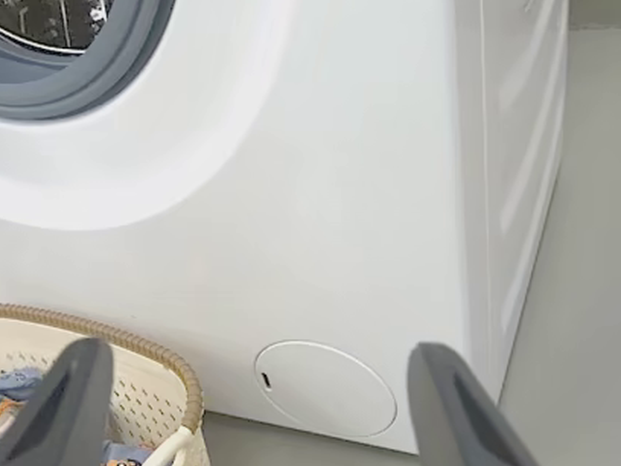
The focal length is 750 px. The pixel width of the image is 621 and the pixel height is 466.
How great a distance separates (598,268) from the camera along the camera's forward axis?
2.192 ft

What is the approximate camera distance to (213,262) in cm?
46.6

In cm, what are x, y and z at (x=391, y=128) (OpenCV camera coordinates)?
(3.7, -4.8, 36.0)

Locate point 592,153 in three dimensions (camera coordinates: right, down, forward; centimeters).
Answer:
(28.4, -8.0, 79.7)

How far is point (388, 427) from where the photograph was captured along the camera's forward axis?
51.3 centimetres

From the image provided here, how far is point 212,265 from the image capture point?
46.9cm

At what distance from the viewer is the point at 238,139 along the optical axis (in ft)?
1.31

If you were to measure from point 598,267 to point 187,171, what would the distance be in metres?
0.40

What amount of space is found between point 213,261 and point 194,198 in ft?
0.16

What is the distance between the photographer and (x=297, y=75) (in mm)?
359

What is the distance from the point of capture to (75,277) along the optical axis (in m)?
0.54

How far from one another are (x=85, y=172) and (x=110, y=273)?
0.08 m

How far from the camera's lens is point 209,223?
0.45 metres

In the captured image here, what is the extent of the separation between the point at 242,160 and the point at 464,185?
116 mm

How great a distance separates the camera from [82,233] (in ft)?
1.63

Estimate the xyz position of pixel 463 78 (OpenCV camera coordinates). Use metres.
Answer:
(0.067, -0.068, 0.344)

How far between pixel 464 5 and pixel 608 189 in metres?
0.47
